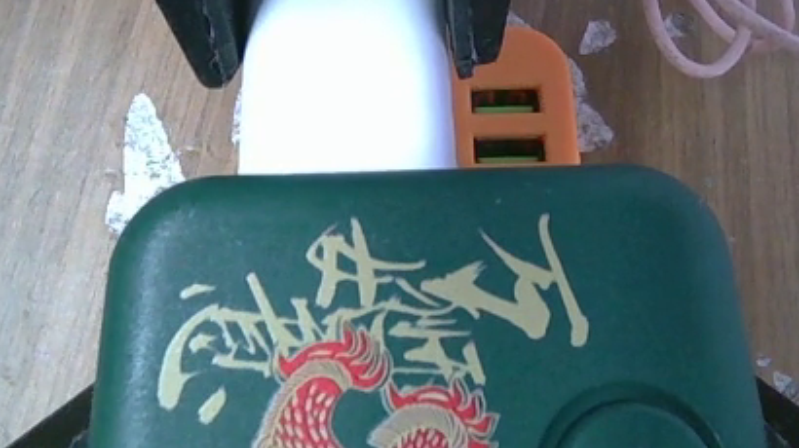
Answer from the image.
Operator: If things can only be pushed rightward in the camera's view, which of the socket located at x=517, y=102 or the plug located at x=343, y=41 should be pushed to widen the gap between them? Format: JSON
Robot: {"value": "the socket"}
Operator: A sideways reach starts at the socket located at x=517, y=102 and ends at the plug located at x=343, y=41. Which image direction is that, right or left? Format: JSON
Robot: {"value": "left"}
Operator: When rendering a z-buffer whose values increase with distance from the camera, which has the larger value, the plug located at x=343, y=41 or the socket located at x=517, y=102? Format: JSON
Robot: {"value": "the socket"}
